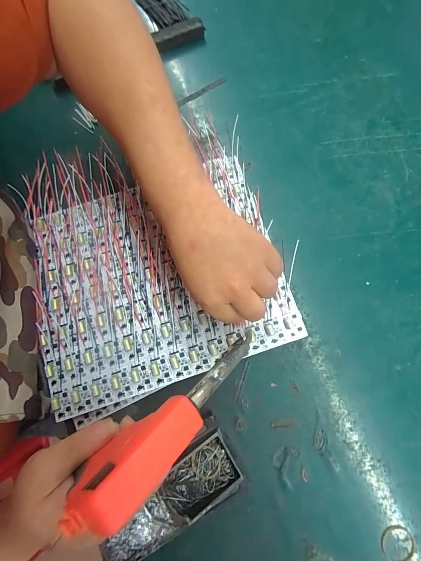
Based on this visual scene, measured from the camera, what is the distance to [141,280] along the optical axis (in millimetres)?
318

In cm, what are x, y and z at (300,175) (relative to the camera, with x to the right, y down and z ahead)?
(12.3, -14.3, 36.5)

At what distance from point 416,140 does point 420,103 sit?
6.5 cm

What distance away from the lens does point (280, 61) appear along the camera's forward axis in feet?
1.31

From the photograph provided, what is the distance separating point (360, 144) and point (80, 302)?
0.43 meters

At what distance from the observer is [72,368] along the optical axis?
299 millimetres

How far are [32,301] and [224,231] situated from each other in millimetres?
216

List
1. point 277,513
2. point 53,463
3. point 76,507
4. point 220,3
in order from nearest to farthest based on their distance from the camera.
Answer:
point 76,507
point 53,463
point 277,513
point 220,3

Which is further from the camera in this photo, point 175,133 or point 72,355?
point 72,355

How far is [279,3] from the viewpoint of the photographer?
0.42m

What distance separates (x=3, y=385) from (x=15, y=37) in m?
0.28

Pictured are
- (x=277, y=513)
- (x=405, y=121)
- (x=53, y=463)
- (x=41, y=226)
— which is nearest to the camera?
(x=53, y=463)

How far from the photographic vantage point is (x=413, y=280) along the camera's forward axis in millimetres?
330

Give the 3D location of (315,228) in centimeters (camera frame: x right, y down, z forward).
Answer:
(13.6, -6.7, 34.6)

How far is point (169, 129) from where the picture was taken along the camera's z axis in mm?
217

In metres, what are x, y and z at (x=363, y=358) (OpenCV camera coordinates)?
(0.178, 0.091, 0.311)

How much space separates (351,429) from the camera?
29.5 centimetres

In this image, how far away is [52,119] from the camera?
1.292 ft

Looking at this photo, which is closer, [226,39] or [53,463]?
[53,463]

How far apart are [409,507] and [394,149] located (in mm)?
432

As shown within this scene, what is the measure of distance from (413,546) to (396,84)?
575 mm

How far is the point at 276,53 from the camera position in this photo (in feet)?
1.33
